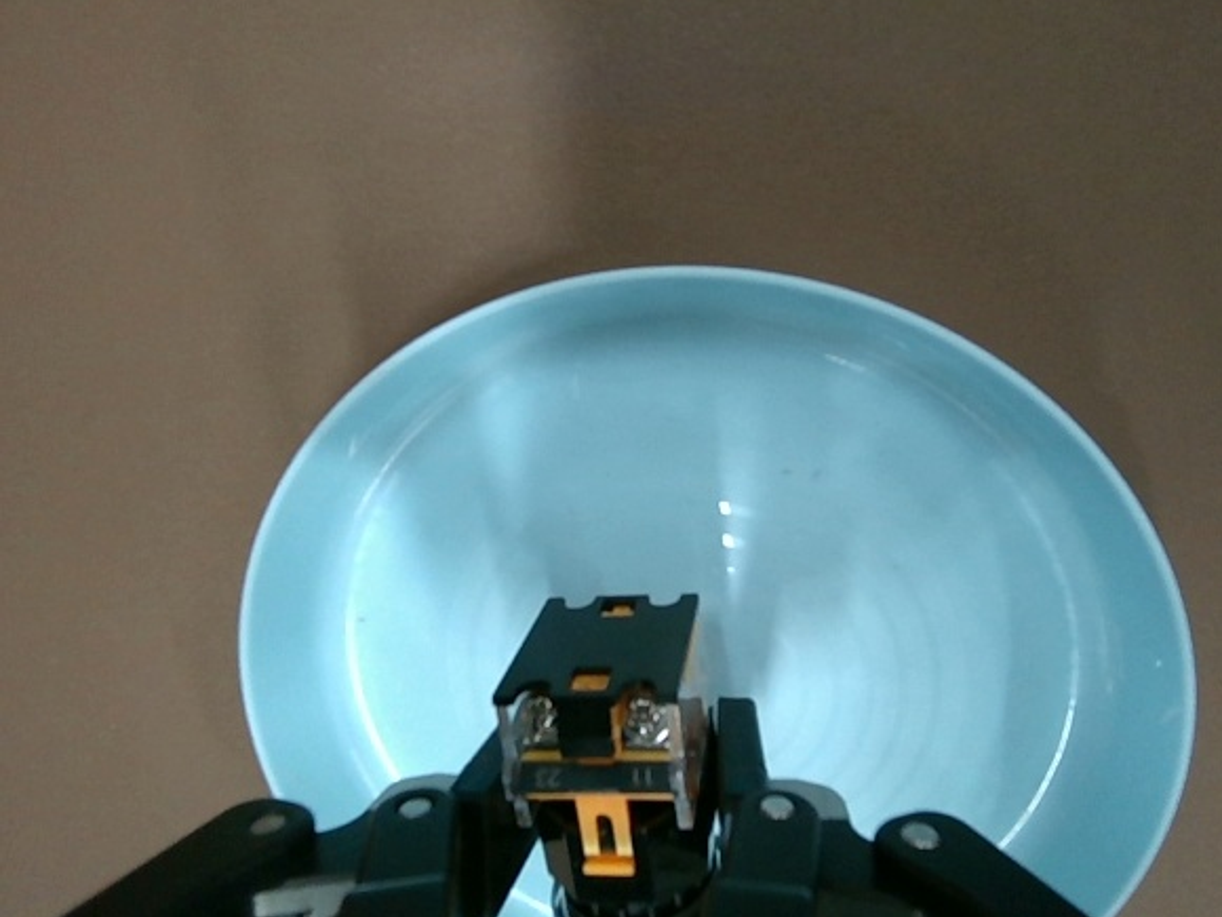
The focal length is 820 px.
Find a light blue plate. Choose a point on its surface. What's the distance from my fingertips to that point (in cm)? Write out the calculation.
Where the fingertips would meet: pixel (629, 771), depth ≈ 16.4 cm
Light blue plate: pixel (934, 580), depth ≈ 15.6 cm
Forward = object depth - fingertip depth = 15.6 - 16.4 = -0.8 cm
Right of the fingertips ≈ 5.9 cm
Down from the fingertips ≈ -4.0 cm
Distance = sqrt(forward^2 + right^2 + down^2) = sqrt((-0.8)^2 + 5.9^2 + (-4.0)^2) = 7.2 cm
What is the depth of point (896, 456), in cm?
14.7
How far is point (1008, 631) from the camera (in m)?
0.158
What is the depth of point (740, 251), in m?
0.147
